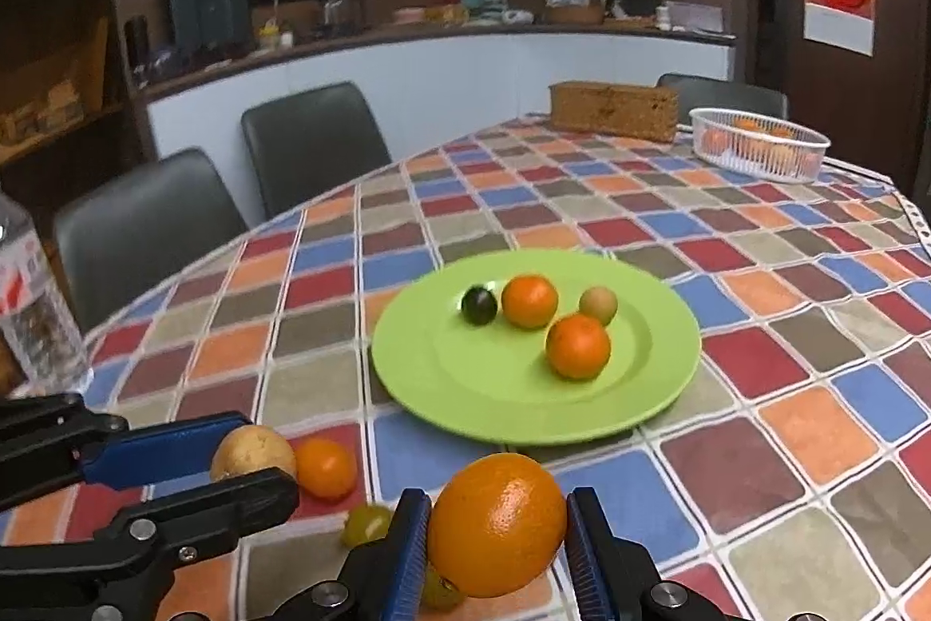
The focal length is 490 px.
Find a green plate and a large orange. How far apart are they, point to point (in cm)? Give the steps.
Green plate: at (488, 382), depth: about 30.4 cm
Large orange: at (497, 526), depth: about 10.9 cm
Difference across the image: about 2.8 cm
Depth difference = 30.4 - 10.9 = 19.5 cm
Distance = sqrt(difference across the image^2 + depth difference^2) = sqrt(2.8^2 + 19.5^2) = 19.7 cm
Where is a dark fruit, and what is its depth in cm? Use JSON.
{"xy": [479, 306], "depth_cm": 34.3}
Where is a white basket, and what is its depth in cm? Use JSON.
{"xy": [771, 148], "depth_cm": 62.2}
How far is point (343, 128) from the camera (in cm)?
109.3
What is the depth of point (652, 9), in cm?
157.1
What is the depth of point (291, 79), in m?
1.001
